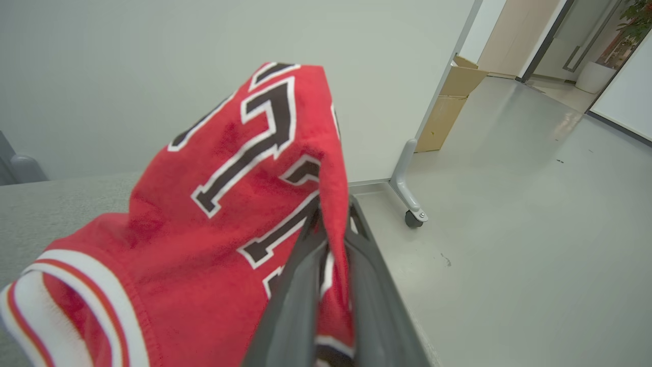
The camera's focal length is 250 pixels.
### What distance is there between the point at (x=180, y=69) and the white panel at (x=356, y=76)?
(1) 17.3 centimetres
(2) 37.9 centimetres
(2)

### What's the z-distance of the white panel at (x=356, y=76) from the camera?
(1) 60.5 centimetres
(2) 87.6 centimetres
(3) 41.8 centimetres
(1)

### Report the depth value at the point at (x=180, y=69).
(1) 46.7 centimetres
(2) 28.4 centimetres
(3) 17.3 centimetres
(1)

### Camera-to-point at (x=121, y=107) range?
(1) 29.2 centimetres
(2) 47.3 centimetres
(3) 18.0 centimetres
(2)

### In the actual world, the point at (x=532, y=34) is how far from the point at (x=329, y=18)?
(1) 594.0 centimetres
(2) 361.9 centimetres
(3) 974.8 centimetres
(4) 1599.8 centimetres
(2)

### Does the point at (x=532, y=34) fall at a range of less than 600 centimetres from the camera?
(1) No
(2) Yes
(2)

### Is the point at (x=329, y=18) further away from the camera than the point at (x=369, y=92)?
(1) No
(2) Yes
(1)

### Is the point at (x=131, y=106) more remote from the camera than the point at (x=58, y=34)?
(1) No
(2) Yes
(2)

